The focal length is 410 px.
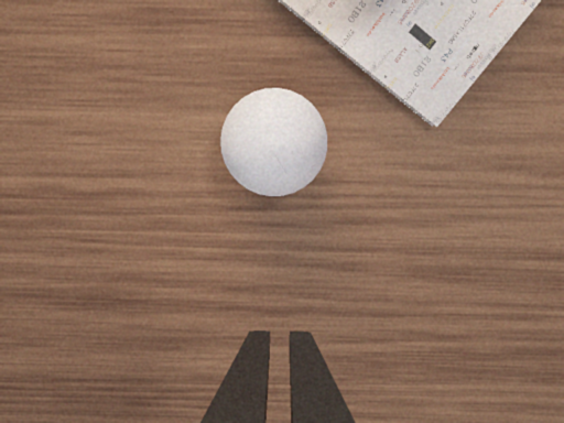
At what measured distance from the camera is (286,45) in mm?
260

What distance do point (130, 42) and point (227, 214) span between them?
12.6 centimetres

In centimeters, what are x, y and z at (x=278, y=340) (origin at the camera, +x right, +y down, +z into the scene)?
(-0.3, 9.7, 30.7)

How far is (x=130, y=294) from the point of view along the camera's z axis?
0.300 metres

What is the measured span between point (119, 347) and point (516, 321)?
0.297 metres

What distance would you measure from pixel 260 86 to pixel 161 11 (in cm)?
7.6

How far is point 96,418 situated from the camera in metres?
0.324

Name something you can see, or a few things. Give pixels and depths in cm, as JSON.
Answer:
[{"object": "ball", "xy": [273, 142], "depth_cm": 21.2}]

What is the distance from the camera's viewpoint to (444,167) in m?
0.277

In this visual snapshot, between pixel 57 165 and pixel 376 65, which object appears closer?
pixel 376 65

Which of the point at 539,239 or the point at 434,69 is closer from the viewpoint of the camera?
the point at 434,69

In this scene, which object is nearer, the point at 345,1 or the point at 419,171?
the point at 345,1

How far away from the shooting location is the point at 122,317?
30.4cm

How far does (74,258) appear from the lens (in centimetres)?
29.3

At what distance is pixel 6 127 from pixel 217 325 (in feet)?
0.651

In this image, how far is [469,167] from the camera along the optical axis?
27.7 cm

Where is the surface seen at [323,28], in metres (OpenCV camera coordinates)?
(0.025, -0.111, 0.249)

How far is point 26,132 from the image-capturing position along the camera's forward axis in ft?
0.896
